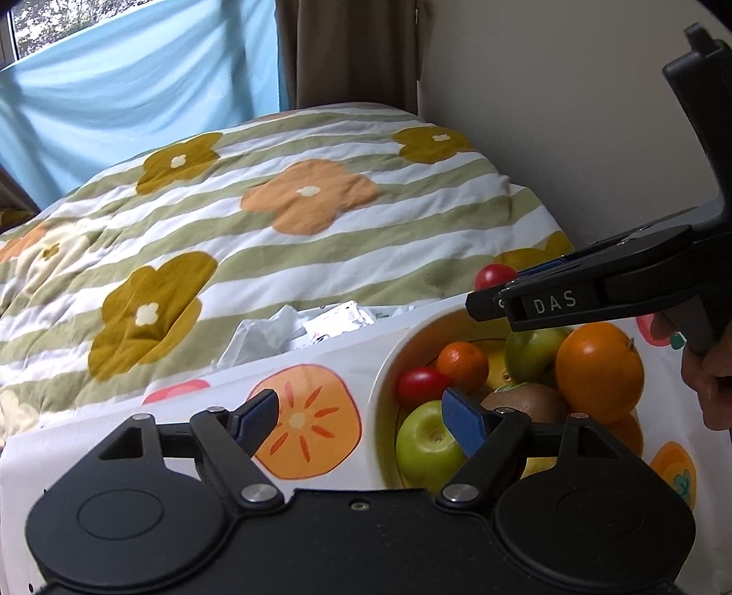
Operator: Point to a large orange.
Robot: 600,371
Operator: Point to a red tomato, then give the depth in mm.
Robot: 421,386, 205 millimetres
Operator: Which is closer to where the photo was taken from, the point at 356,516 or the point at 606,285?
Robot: The point at 356,516
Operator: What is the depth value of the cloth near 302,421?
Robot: About 223 millimetres
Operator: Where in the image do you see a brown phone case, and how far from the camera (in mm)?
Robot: Brown phone case not visible
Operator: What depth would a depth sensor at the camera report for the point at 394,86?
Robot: About 1120 millimetres
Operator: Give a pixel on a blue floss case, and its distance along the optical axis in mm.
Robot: No blue floss case in view
